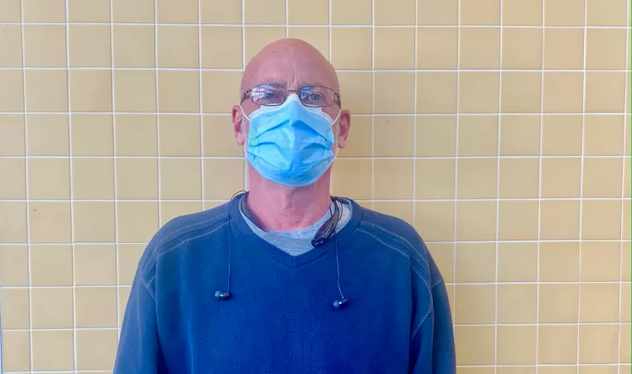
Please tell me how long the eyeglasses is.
5.6 inches.

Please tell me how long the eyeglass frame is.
5.7 inches.

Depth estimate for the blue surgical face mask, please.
39.7 inches.

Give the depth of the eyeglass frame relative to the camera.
40.9 inches.

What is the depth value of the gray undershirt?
41.9 inches.

